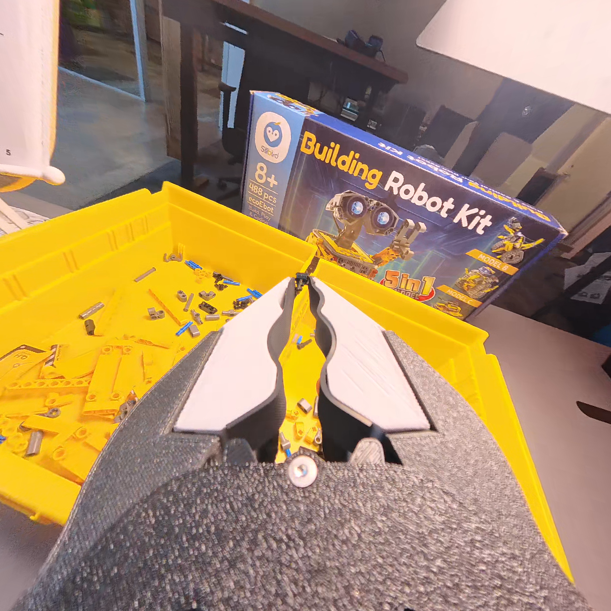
**Question:** At what distance from the camera does the spot at (487,86) appear?
**Answer:** 89.9 inches

**Question:** Depth of the spot at (575,99) from the viewer?
**Answer:** 7.5 inches

**Question:** At what distance from the camera does the spot at (49,408) appear?
**Answer:** 8.2 inches

**Question:** Depth of the spot at (206,374) from the viewer?
**Answer:** 3.0 inches

**Question:** I'd like the distance from the camera to the spot at (558,148).
**Answer:** 117.5 inches

**Question:** Please determine how far apart the spot at (208,40) and the spot at (49,408) are.
**Answer:** 222.8 inches

**Question:** How far is the spot at (331,403) from where the picture was taken?
**Answer:** 2.8 inches

**Question:** Could you tell me how far apart the spot at (487,86) and the spot at (331,403) really are?
**Answer:** 133.0 inches

